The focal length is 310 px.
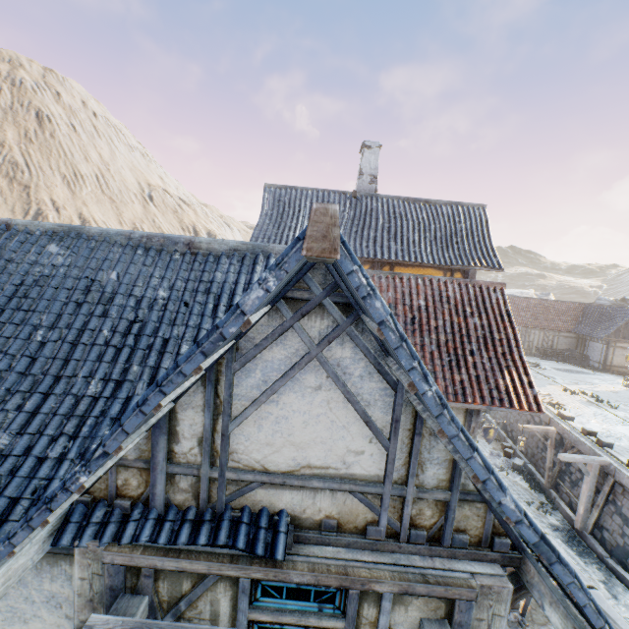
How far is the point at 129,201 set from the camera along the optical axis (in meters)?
62.8

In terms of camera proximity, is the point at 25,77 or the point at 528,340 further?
the point at 25,77

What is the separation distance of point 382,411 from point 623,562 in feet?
48.4

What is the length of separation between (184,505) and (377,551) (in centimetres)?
196

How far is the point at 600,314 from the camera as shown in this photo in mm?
30828

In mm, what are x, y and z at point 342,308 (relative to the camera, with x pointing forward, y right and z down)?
(2863, 255, -58)

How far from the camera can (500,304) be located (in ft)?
30.2

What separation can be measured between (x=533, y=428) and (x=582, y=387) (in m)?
11.8

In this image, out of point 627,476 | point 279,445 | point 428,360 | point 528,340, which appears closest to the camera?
point 279,445

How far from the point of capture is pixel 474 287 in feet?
31.1

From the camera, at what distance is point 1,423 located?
3.50 m

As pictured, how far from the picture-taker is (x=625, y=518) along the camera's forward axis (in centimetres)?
1116

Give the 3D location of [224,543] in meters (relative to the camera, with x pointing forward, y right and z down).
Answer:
(2.91, -0.83, 2.12)

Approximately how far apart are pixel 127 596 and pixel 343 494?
7.01 ft

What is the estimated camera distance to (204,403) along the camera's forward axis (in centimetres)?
299

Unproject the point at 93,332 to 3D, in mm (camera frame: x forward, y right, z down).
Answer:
(4152, -2913, 240)

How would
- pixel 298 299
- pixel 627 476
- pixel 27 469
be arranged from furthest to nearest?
1. pixel 627 476
2. pixel 27 469
3. pixel 298 299

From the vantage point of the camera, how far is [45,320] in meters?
4.19

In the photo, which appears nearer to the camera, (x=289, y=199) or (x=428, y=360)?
(x=428, y=360)

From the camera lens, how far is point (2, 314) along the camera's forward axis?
4297 mm

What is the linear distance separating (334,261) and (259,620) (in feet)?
11.0

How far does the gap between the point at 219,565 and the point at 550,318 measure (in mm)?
40066

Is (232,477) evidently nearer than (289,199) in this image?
Yes
